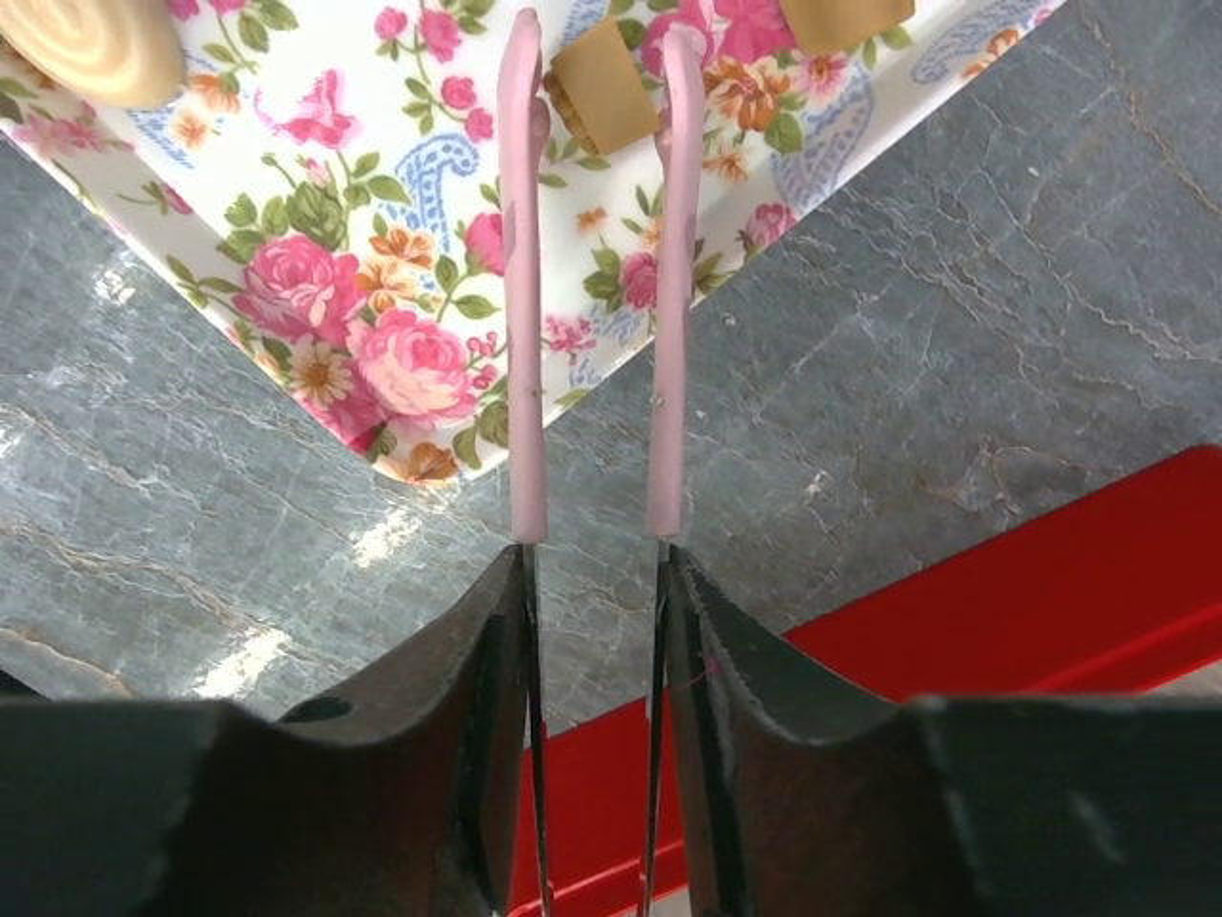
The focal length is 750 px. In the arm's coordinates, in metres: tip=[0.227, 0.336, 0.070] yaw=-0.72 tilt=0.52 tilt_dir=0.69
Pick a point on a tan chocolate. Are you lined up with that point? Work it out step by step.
Tan chocolate: pixel (604, 106)
Going straight down, the gripper lands at: (579, 463)
Gap right in the picture ≈ 0.006 m
Gap up in the picture ≈ 0.086 m
Picture right, in the arm's axes = (cos(yaw), sin(yaw)) = (cos(-0.72), sin(-0.72)) = (0.752, -0.659)
Picture up, in the arm's axes = (-sin(yaw), cos(yaw)) = (0.659, 0.752)
Move = gap right · picture right + gap up · picture up = 0.006 · (0.752, -0.659) + 0.086 · (0.659, 0.752) = (0.061, 0.061) m
New position = tip + move = (0.227, 0.336) + (0.061, 0.061) = (0.288, 0.397) m
Length of the move = √(0.061² + 0.061²) = 0.086 m
Lined up (within 0.02 m)? 0.086 ≥ 0.02, so no
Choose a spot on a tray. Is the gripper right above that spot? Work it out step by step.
Tray: pixel (308, 191)
Going straight down, the gripper lands at: (579, 463)
Gap right in the picture ≈ -0.060 m
Gap up in the picture ≈ 0.070 m
Picture right, in the arm's axes = (cos(yaw), sin(yaw)) = (cos(-0.72), sin(-0.72)) = (0.752, -0.659)
Picture up, in the arm's axes = (-sin(yaw), cos(yaw)) = (0.659, 0.752)
Move = gap right · picture right + gap up · picture up = -0.060 · (0.752, -0.659) + 0.070 · (0.659, 0.752) = (0.001, 0.092) m
New position = tip + move = (0.227, 0.336) + (0.001, 0.092) = (0.228, 0.428) m
Length of the move = √(0.001² + 0.092²) = 0.092 m
Lined up (within 0.02 m)? 0.092 ≥ 0.02, so no
